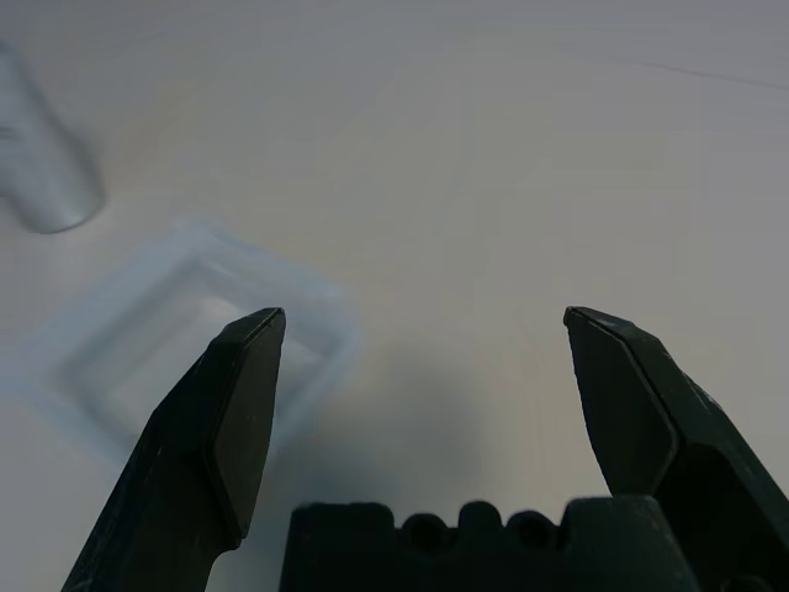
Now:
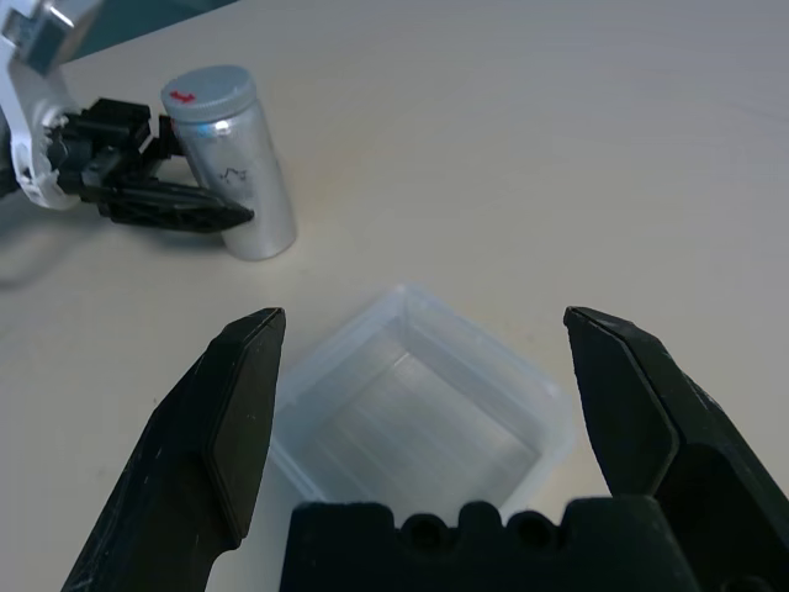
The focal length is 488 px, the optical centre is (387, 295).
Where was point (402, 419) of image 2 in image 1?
hidden
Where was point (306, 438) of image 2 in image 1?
[107, 394]
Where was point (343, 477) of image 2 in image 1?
hidden
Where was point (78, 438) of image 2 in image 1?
out of view
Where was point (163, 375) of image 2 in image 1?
out of view
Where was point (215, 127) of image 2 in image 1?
out of view
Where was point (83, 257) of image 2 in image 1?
out of view
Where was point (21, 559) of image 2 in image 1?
out of view
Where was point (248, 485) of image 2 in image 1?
on the gripper
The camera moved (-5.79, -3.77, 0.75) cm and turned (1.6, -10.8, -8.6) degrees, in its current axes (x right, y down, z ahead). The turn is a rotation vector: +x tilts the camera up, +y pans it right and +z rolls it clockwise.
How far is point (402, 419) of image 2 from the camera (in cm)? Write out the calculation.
In image 1: hidden, so can't triangulate
Depth by eye ≈ 26.5 cm
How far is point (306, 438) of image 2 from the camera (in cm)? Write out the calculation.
In image 1: (107, 394)
Lens distortion: small
With the camera's turn undone = (107, 394) rotated by (-1.6, 10.8, 8.6) degrees = (206, 366)
Disparity in x = 206 - 306 = -100 px
Pixels from centre = 206 - 387 = -181 px
Depth = (focal length * move right - pixels from centre * move ahead) / disparity = (488 * (-5.79) - (-181) * 0.75) / (-100) = (-2825.52 - (-135.75)) / (-100) = -2689.77 / (-100) = 26.9 cm
